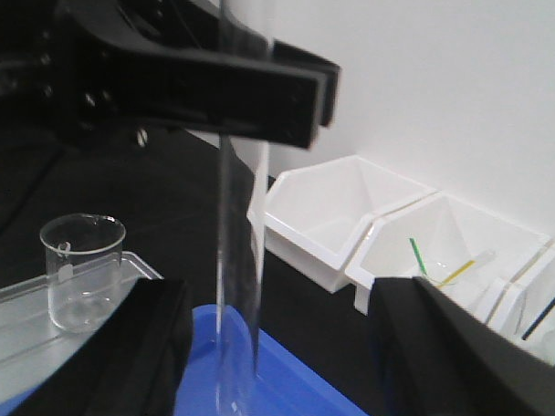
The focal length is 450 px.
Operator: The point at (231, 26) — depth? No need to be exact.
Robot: It's 13 cm away.
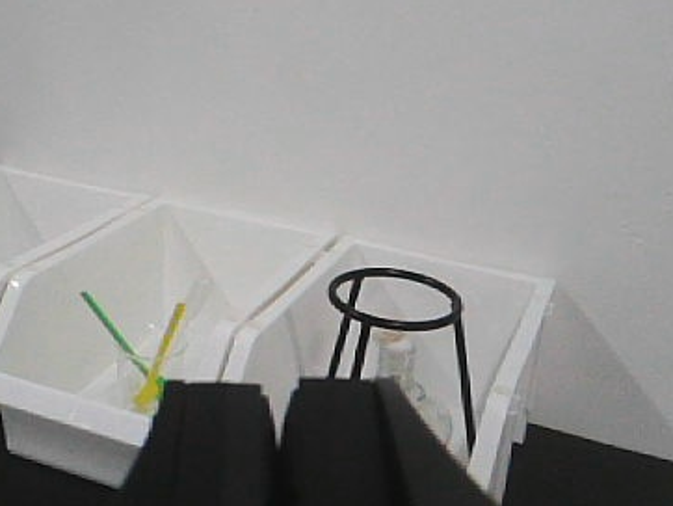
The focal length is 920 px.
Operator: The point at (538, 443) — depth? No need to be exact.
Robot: It's 67 cm away.
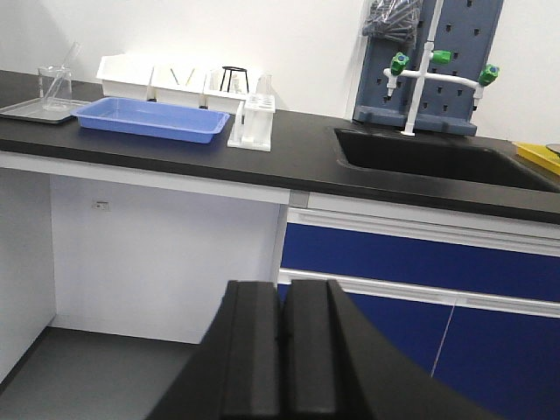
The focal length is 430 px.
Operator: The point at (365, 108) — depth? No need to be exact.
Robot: It's 148 cm away.
